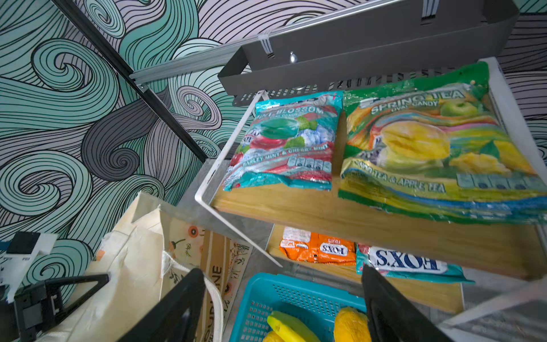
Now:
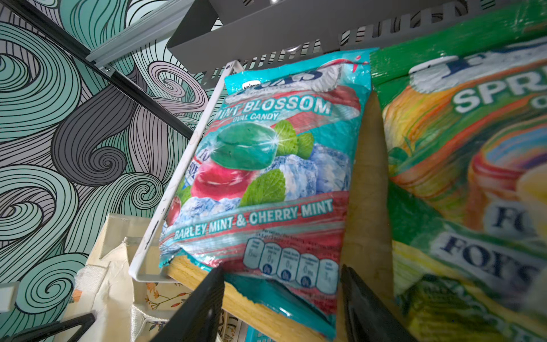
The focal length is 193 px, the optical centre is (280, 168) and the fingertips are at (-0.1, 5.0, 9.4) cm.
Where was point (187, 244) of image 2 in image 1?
[252, 165]
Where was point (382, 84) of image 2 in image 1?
[348, 107]
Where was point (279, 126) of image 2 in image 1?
[299, 118]
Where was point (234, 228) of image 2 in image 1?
[280, 155]
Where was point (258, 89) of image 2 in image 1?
[282, 105]
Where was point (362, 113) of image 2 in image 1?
[338, 116]
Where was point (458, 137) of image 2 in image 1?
[369, 123]
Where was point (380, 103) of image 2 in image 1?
[346, 114]
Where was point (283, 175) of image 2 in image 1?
[303, 138]
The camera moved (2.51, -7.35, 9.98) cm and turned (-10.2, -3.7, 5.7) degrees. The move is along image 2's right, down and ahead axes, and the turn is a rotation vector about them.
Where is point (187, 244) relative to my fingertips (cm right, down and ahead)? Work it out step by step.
In image 1: (252, 165)
Lens distortion: small
Corrected for the turn = (252, 165) rotated by (10.2, 3.7, -5.7) degrees = (262, 133)
Disparity in y = 133 - 244 = -111 px
Pixels from centre = 133 - 168 = -35 px
Depth = (focal length * move down - pixels from centre * move ahead) / disparity = (193 * (-7.35) - (-35) * 9.98) / (-111) = (-1418.55 - (-349.3)) / (-111) = -1069.25 / (-111) = 9.6 cm
Right of the camera ≈ -4.7 cm
Down from the camera ≈ 3.6 cm
From the fingertips = (right, down, depth) - fingertips = (-4.7, 3.6, 9.6) - (-0.1, 5.0, 9.4) = (-4.6, -1.4, 0.2) cm
Is that point where the fingertips would close? maybe
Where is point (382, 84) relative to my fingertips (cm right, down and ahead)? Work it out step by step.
In image 1: (348, 107)
Lens distortion: small, but non-square pixels can throw off triangulation
Estimated depth ≈ 12.2 cm
Right of the camera ≈ 6.4 cm
Down from the camera ≈ -5.0 cm
From the fingertips = (right, down, depth) - fingertips = (6.4, -5.0, 12.2) - (-0.1, 5.0, 9.4) = (6.5, -10.0, 2.8) cm
Is that point where the fingertips would close? no
